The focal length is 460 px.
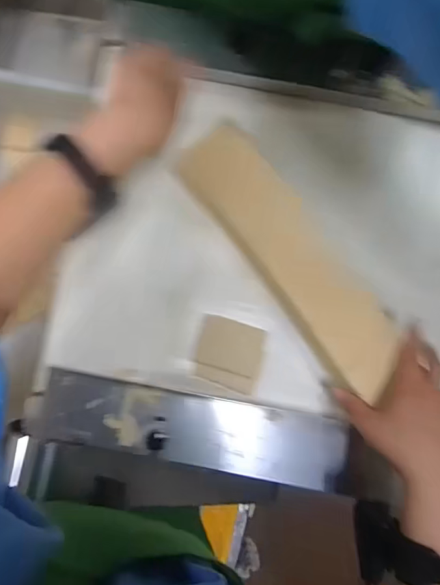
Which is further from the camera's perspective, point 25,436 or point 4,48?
point 4,48

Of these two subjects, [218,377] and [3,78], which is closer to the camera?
[218,377]

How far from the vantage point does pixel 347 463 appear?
553 millimetres

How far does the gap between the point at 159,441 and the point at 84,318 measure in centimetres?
16.5

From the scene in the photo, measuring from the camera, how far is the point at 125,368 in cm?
52.8

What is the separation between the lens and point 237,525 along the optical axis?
1227 mm

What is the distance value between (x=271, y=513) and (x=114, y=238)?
3.804 ft

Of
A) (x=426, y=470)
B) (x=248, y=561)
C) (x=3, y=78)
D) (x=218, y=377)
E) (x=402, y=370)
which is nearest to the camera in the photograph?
(x=426, y=470)

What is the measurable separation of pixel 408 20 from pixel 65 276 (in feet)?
1.34

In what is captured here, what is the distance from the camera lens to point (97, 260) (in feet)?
1.76

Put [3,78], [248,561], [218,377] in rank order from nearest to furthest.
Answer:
[218,377] → [3,78] → [248,561]

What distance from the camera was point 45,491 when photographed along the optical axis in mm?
513

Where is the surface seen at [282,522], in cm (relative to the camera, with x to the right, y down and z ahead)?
(17.5, 68.3, 138.2)

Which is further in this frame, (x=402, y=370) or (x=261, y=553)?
(x=261, y=553)

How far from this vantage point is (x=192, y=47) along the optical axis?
615 mm

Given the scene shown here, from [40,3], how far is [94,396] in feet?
4.53

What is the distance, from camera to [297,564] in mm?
1333

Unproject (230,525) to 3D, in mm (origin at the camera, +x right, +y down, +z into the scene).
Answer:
(21, 615, 1217)

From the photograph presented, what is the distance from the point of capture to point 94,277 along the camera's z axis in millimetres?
533

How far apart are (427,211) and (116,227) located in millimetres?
367

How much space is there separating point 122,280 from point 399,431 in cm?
33.0

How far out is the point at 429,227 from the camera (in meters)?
0.57

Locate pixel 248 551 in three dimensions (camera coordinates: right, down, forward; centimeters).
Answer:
(7.5, 76.1, 135.9)
